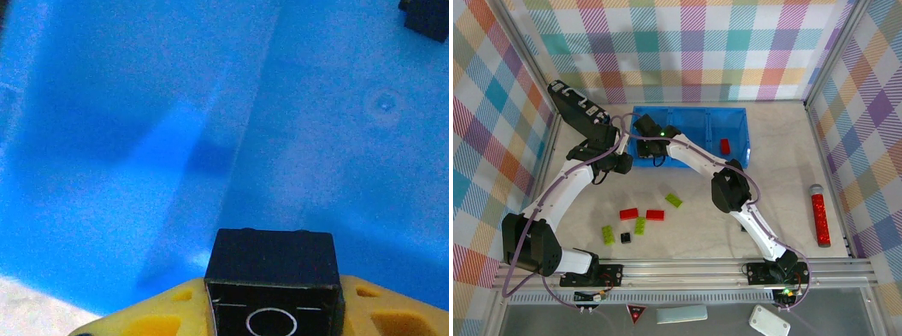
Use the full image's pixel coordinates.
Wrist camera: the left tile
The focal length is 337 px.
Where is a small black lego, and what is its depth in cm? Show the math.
Pixel: (272, 302)
Endpoints: (207, 291), (343, 303)
Apparent size = √((343 - 207)² + (303 - 291)²) = 137 px
Physical size ≈ 3.2 cm
Distance from the camera = focal length × physical size / apparent size = 337 × 3.2 / 137 = 7.9 cm
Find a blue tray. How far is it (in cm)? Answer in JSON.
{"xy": [128, 92], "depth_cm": 9.3}
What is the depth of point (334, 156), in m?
0.157
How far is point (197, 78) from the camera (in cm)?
12.3
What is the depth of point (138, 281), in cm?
12.3
